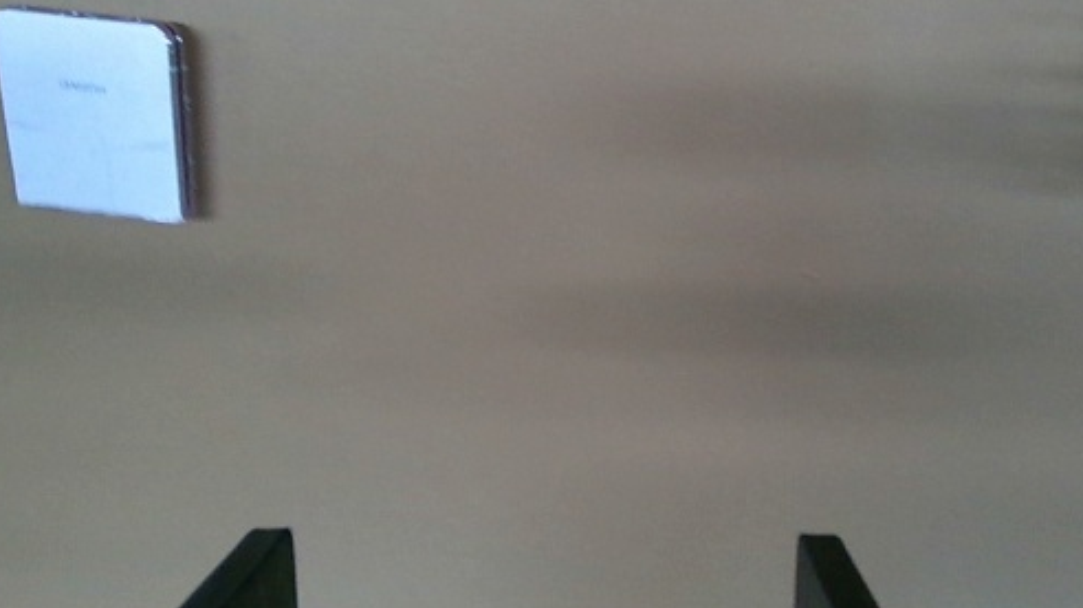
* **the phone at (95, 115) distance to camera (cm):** 36.3
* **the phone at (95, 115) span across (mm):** 80
